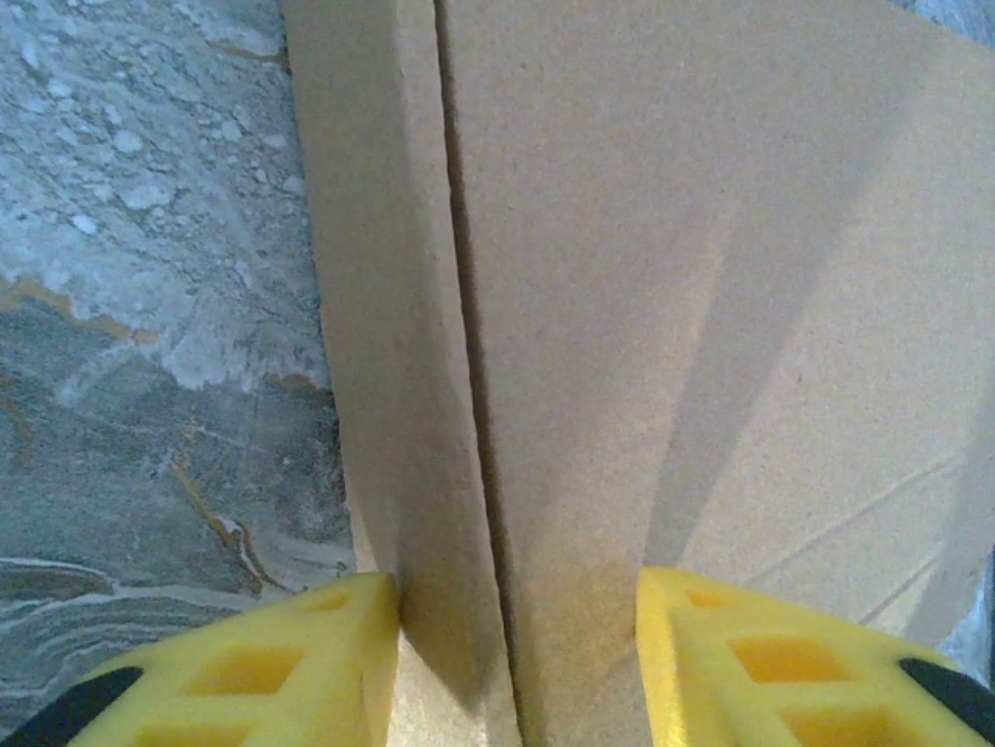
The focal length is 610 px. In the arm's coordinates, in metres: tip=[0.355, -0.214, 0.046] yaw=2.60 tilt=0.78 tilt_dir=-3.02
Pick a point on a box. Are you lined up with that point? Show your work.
Box: pixel (655, 257)
Where the gripper would land if lowered straight down: (513, 604)
Offset right in the image ~ 0.015 m
Offset up in the image ~ 0.052 m
Image right, in the arm's axes = (cos(yaw), sin(yaw)) = (cos(2.60), sin(2.60)) = (-0.857, 0.516)
Image up, in the arm's axes = (-sin(yaw), cos(yaw)) = (-0.516, -0.857)
Move = offset right * image right + offset up * image up = 0.015 * (-0.857, 0.516) + 0.052 * (-0.516, -0.857) = (-0.040, -0.037) m
New position = tip + move = (0.355, -0.214) + (-0.040, -0.037) = (0.315, -0.251) m
Distance to move = sqrt((-0.040)**2 + (-0.037)**2) = 0.054 m
Lined up (within 0.02 m)? 0.054 >= 0.02, so no
